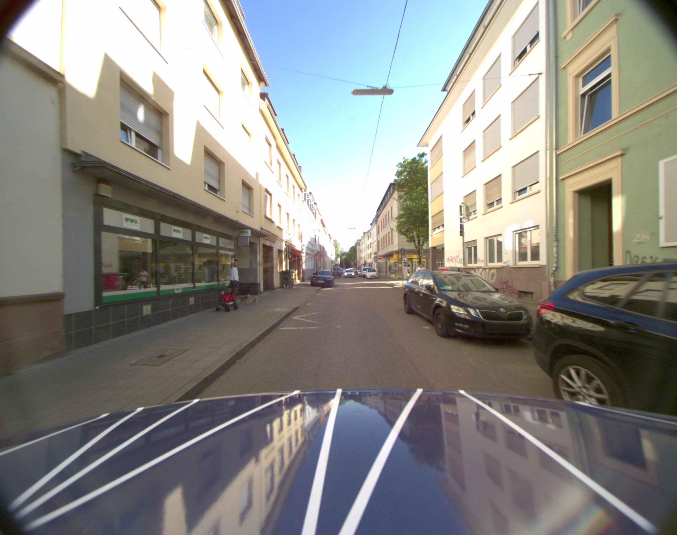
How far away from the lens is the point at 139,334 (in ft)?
18.1

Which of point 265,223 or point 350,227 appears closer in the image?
point 265,223

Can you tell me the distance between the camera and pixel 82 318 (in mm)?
4347

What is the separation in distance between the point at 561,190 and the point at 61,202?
12280 mm

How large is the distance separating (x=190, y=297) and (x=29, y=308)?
3.84 meters

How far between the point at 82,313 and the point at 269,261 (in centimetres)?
1160

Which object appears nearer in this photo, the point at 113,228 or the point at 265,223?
the point at 113,228

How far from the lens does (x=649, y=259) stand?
5.34 metres

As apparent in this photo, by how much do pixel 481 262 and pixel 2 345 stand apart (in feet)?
48.4

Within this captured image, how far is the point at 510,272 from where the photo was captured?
9885mm

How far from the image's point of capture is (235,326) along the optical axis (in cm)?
668

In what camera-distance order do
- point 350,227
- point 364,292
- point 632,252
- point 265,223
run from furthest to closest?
1. point 350,227
2. point 364,292
3. point 265,223
4. point 632,252

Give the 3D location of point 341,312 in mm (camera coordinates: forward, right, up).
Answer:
(8822, 72, -1560)

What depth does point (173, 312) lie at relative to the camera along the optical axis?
21.7 feet

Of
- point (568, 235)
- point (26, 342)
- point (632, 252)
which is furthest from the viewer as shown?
point (568, 235)

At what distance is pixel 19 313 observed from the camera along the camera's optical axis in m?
3.42

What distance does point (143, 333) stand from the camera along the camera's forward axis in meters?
5.64

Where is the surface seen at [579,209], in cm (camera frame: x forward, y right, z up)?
(711, 717, 183)

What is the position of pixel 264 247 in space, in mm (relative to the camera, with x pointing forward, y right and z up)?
(14635, -4630, 1414)

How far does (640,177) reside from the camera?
5.51 metres

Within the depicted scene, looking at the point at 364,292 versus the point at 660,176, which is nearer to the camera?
the point at 660,176

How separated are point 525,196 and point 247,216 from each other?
1187cm

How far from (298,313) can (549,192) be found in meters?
9.64
